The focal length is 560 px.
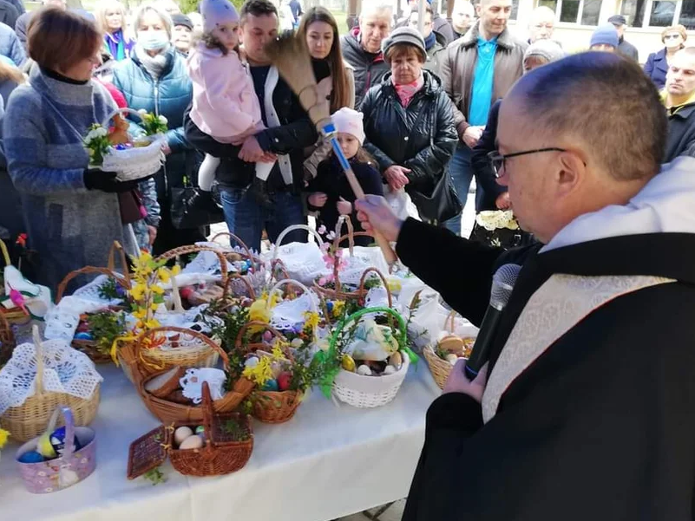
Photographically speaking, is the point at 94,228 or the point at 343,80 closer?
the point at 94,228

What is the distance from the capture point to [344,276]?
7.99 ft

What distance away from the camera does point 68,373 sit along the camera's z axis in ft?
5.52

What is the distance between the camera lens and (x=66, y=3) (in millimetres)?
5315

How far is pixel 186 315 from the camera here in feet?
6.53

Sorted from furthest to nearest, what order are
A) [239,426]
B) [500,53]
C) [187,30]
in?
[187,30] > [500,53] > [239,426]

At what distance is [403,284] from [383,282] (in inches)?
11.4

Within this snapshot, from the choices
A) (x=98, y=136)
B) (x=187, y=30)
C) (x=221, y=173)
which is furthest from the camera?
(x=187, y=30)

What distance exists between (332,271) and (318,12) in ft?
5.72

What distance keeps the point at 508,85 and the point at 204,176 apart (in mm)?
2584

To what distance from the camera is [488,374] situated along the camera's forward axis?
1279 mm

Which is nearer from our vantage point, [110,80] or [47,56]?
[47,56]

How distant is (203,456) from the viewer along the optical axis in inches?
60.0

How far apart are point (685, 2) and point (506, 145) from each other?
75.8ft

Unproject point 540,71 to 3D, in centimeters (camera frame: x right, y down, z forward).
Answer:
(40, -39, 115)

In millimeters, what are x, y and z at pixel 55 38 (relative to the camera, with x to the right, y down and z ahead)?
(-1283, -975, 2484)

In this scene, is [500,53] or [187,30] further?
[187,30]

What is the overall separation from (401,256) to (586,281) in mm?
859

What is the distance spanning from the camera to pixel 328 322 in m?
2.09

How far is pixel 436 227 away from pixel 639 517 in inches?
41.7

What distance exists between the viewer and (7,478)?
1527 millimetres

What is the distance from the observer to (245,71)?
324 centimetres

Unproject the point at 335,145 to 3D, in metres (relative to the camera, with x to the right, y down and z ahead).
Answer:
(-0.04, -0.42, 2.05)
